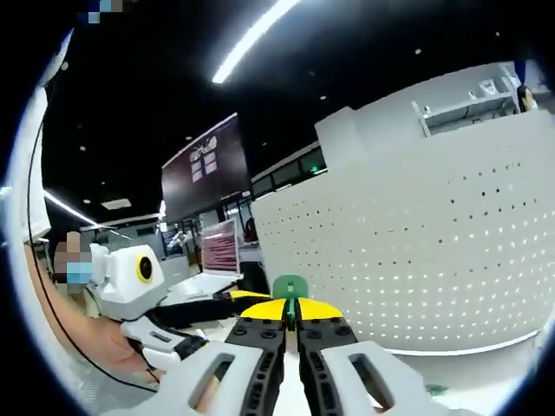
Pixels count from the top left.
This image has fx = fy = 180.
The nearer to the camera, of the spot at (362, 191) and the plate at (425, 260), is the plate at (425, 260).
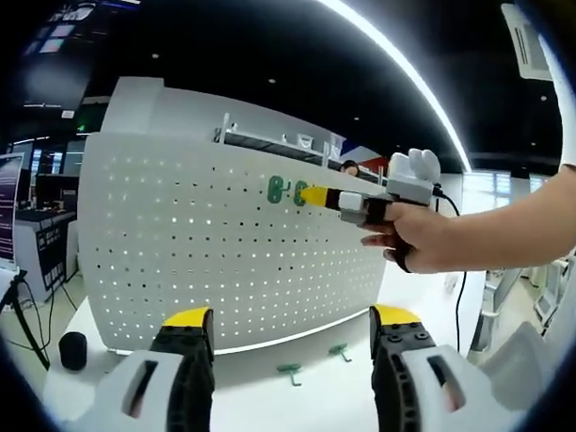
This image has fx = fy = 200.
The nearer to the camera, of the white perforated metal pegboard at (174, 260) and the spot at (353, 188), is the white perforated metal pegboard at (174, 260).
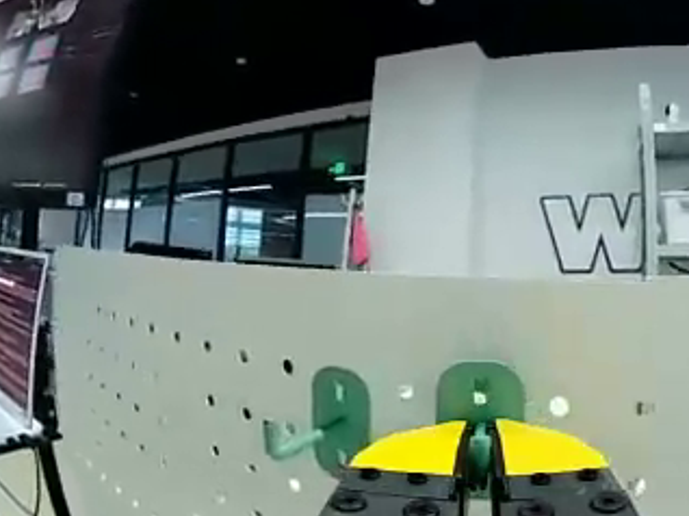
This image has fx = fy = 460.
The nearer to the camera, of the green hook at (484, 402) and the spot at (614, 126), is the green hook at (484, 402).
